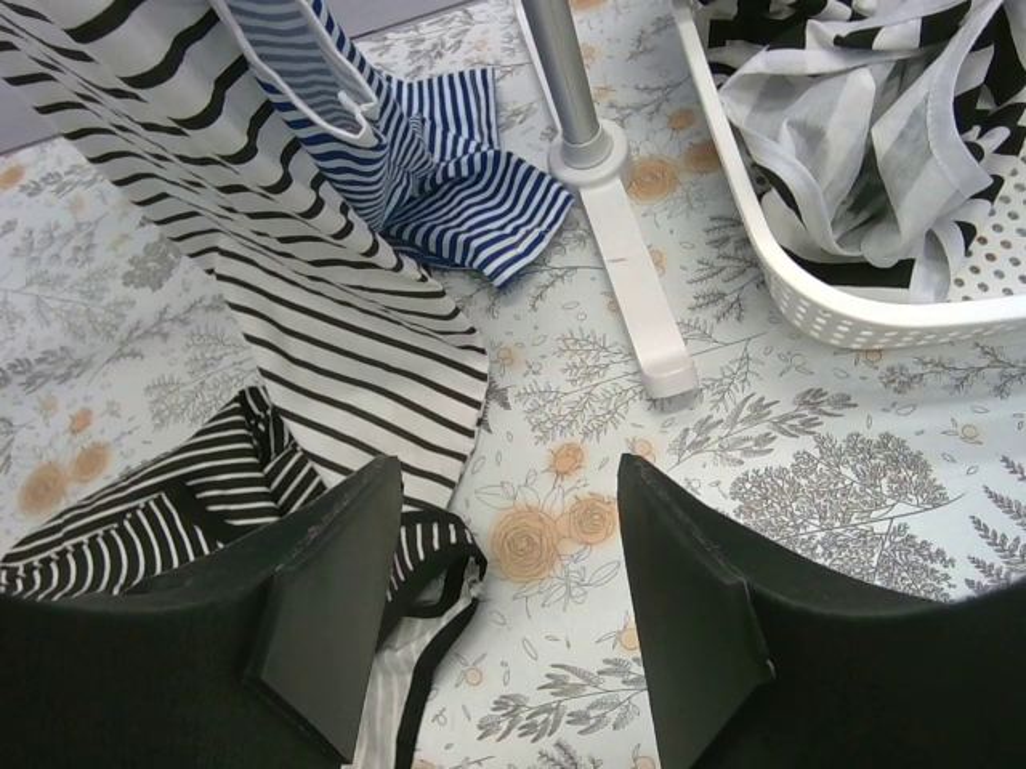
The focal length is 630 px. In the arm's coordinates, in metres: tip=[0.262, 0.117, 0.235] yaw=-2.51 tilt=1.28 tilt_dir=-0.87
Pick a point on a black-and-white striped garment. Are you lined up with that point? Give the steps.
Black-and-white striped garment: pixel (372, 361)
Where the gripper would land, going straight down: (607, 576)
Offset right in the image ≈ -0.144 m
Offset up in the image ≈ 0.139 m
Image right, in the arm's axes = (cos(yaw), sin(yaw)) = (cos(-2.51), sin(-2.51)) = (-0.807, -0.590)
Image up, in the arm's axes = (-sin(yaw), cos(yaw)) = (0.590, -0.807)
Move = offset right × image right + offset up × image up = -0.144 × (-0.807, -0.590) + 0.139 × (0.590, -0.807) = (0.198, -0.027) m
Target = tip + move = (0.262, 0.117) + (0.198, -0.027) = (0.460, 0.090) m
Length of the move = √(0.198² + (-0.027)²) = 0.200 m
Lined up (within 0.02 m)? 0.200 ≥ 0.02, so no
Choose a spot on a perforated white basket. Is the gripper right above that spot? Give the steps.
Perforated white basket: pixel (850, 319)
Where the gripper would land, going straight down: (607, 576)
Offset right in the image ≈ 0.125 m
Offset up in the image ≈ 0.102 m
Image right, in the arm's axes = (cos(yaw), sin(yaw)) = (cos(-2.51), sin(-2.51)) = (-0.807, -0.590)
Image up, in the arm's axes = (-sin(yaw), cos(yaw)) = (0.590, -0.807)
Move = offset right × image right + offset up × image up = 0.125 × (-0.807, -0.590) + 0.102 × (0.590, -0.807) = (-0.041, -0.156) m
Target = tip + move = (0.262, 0.117) + (-0.041, -0.156) = (0.221, -0.039) m
Length of the move = √((-0.041)² + (-0.156)²) = 0.161 m
Lined up (within 0.02 m)? 0.161 ≥ 0.02, so no
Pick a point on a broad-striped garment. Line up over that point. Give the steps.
Broad-striped garment: pixel (241, 473)
Where the gripper would land, going straight down: (607, 576)
Offset right in the image ≈ -0.216 m
Offset up in the image ≈ 0.061 m
Image right, in the arm's axes = (cos(yaw), sin(yaw)) = (cos(-2.51), sin(-2.51)) = (-0.807, -0.590)
Image up, in the arm's axes = (-sin(yaw), cos(yaw)) = (0.590, -0.807)
Move = offset right × image right + offset up × image up = -0.216 × (-0.807, -0.590) + 0.061 × (0.590, -0.807) = (0.210, 0.078) m
Target = tip + move = (0.262, 0.117) + (0.210, 0.078) = (0.472, 0.195) m
Length of the move = √(0.210² + 0.078²) = 0.224 m
Already lined up (within 0.02 m)? 0.224 ≥ 0.02, so no
